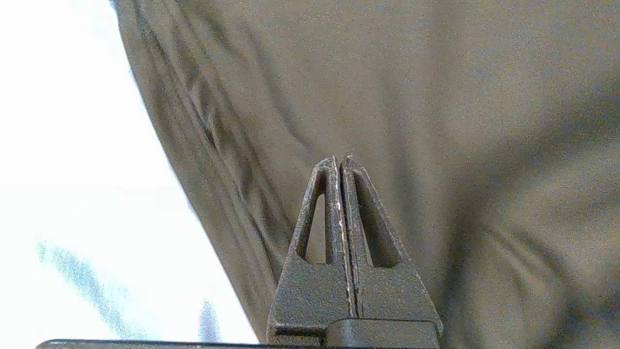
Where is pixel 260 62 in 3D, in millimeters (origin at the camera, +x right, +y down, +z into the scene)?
(-26, -61, 163)

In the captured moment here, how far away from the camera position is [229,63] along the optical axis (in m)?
0.17

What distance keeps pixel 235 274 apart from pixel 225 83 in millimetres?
99

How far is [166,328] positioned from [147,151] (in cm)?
9.4

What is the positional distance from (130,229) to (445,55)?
0.596ft

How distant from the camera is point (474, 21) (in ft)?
0.49

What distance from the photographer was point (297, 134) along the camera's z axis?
0.539 feet

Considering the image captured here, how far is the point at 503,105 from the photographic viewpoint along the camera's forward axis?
0.14 meters

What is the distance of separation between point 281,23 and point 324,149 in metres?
0.07

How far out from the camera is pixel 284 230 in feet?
0.54

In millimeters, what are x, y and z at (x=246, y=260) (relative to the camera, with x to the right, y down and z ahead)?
(-32, 40, 157)

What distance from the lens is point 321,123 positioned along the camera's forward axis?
0.515 feet

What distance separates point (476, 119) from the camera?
140 mm

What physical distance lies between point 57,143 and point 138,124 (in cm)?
5.5

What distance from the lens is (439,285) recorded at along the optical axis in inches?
5.69

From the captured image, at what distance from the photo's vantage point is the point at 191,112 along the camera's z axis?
16.2 centimetres

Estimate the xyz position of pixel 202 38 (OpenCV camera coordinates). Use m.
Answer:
(-0.056, -0.074, 0.165)

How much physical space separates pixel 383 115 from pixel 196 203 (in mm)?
103
